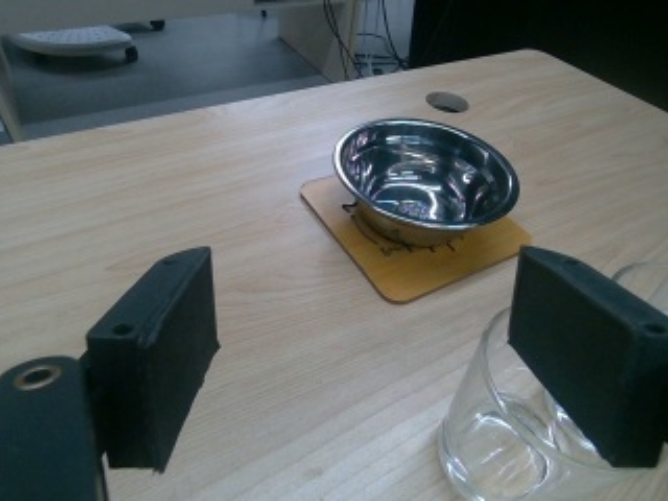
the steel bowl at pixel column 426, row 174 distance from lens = 0.37 metres
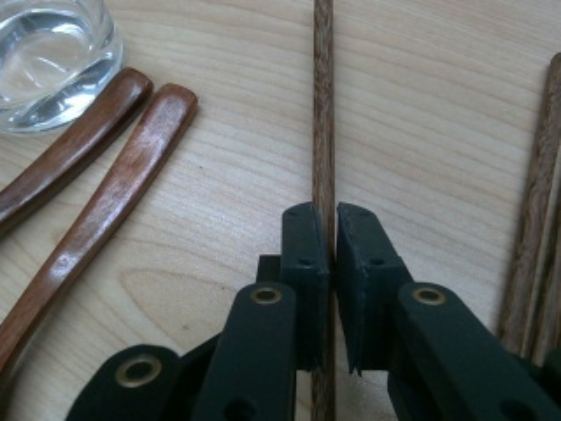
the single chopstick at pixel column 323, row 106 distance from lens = 0.12 metres
